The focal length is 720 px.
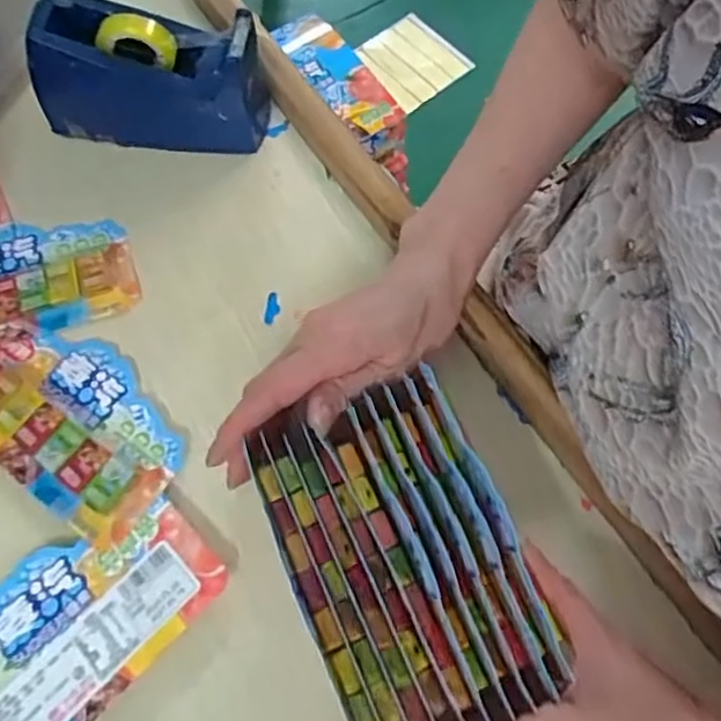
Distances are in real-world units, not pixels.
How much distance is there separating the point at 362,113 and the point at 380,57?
48.7cm

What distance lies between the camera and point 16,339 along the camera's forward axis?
0.41m

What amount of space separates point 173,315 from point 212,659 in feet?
0.59

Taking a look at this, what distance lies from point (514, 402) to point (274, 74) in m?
0.27

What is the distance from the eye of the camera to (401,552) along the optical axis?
0.34 m

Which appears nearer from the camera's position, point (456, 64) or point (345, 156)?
point (345, 156)

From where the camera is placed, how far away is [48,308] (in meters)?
0.42

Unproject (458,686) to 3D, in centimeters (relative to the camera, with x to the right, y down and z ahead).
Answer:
(4.1, 13.3, 32.5)

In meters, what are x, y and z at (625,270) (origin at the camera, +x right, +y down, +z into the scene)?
(0.118, -0.041, 0.319)

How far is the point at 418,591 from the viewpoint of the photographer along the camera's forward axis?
0.34 meters

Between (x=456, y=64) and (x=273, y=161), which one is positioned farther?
(x=456, y=64)

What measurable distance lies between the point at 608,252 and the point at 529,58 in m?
0.13

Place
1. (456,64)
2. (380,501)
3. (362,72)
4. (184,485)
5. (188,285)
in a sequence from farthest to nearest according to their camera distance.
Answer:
(456,64) → (362,72) → (188,285) → (184,485) → (380,501)

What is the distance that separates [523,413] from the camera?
0.40 metres

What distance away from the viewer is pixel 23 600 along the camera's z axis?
1.214 feet

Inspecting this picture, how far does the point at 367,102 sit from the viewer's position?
2.637ft

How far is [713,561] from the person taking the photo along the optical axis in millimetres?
276

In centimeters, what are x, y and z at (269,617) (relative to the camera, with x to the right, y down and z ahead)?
(-4.5, 12.3, 37.7)

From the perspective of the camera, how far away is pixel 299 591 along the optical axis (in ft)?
1.11

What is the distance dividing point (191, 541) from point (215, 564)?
1.6 centimetres

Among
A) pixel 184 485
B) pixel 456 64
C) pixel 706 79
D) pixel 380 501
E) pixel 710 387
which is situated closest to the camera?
pixel 706 79

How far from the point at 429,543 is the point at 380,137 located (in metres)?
0.58
